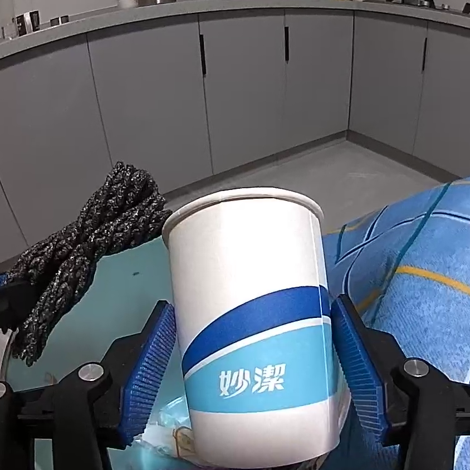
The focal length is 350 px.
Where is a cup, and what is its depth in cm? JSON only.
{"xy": [259, 367], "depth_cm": 8.9}
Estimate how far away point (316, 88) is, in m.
1.498
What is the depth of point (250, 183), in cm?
148.1
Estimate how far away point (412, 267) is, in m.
0.203
